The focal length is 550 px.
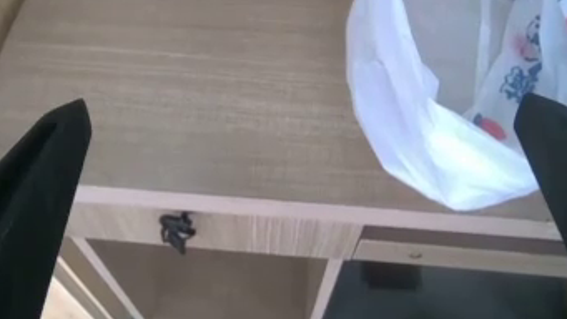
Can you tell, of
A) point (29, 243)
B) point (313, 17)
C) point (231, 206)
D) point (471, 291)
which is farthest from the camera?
point (471, 291)

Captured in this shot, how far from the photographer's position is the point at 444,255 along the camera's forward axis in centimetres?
49.5

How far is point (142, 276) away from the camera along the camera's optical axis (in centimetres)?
82.1

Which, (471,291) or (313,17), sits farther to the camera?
(471,291)

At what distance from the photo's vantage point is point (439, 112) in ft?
1.017

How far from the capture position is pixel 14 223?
87mm

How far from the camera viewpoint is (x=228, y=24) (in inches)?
18.46

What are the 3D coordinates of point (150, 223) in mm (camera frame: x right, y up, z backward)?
(-109, -53, -450)

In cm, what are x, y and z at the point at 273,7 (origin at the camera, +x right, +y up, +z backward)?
(-1.0, 13.2, -48.2)

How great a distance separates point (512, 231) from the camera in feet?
1.308

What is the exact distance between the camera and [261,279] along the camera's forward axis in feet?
3.086

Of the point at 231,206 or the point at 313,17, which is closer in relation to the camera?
the point at 231,206

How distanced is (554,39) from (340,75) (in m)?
0.159

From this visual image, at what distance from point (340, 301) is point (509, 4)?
0.705 m

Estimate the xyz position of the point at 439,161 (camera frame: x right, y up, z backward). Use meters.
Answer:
(0.090, -0.002, -0.331)

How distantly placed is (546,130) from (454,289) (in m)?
1.027

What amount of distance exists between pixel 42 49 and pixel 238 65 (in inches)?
6.44

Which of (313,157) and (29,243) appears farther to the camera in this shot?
(313,157)

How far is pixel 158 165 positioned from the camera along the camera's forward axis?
0.394 metres

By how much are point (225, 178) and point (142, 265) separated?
480 mm

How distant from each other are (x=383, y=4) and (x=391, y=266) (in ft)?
2.700

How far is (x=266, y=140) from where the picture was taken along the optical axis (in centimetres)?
41.0

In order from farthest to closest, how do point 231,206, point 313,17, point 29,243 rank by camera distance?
point 313,17 → point 231,206 → point 29,243
